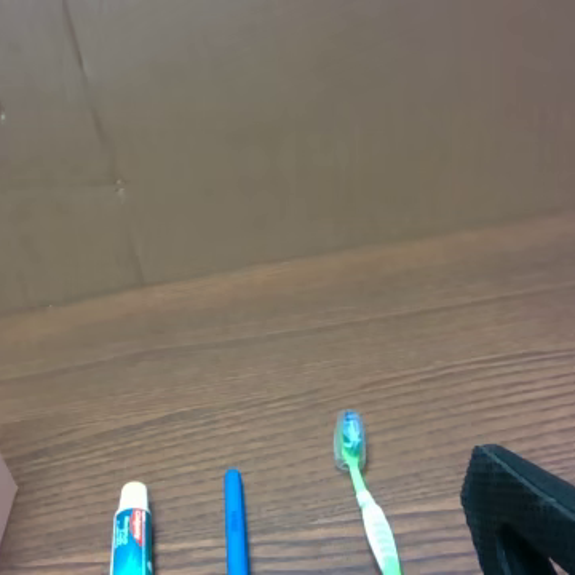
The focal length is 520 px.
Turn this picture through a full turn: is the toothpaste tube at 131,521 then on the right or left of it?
Left.

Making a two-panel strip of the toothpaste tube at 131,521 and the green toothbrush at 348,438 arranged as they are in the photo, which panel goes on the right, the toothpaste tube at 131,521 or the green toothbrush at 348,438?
The green toothbrush.

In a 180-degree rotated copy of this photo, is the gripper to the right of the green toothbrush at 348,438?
Yes.

